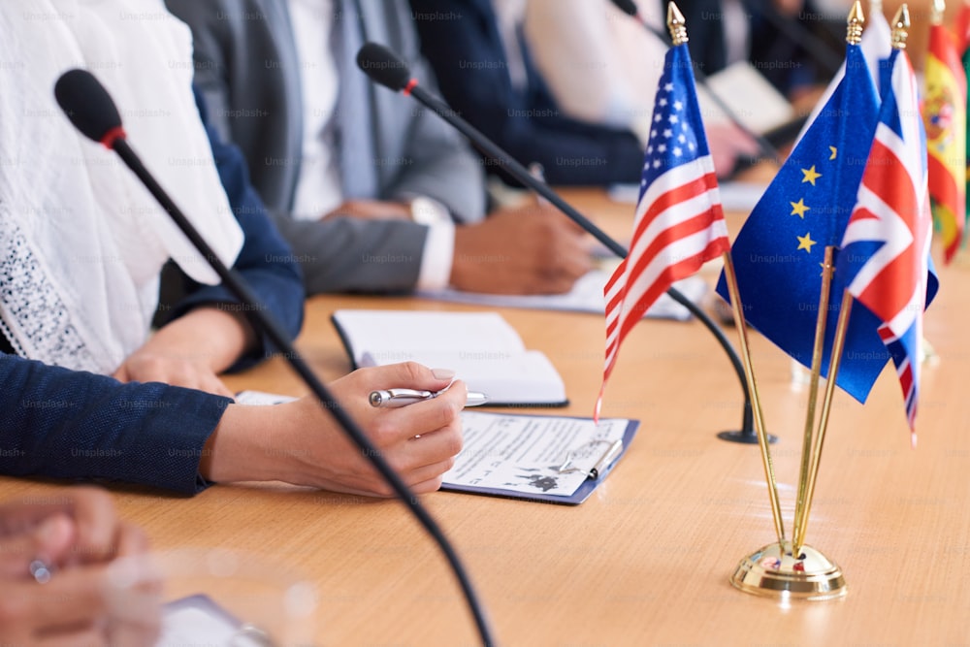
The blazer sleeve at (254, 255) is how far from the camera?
140.9 cm
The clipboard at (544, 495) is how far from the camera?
103.4 cm
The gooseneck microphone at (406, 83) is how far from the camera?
117.6 cm
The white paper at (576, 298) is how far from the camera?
161.0 cm
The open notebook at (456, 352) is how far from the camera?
129.2 cm
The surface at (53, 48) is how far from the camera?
116.5 cm
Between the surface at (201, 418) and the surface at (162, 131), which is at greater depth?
the surface at (162, 131)
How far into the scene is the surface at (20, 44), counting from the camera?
116.1 cm
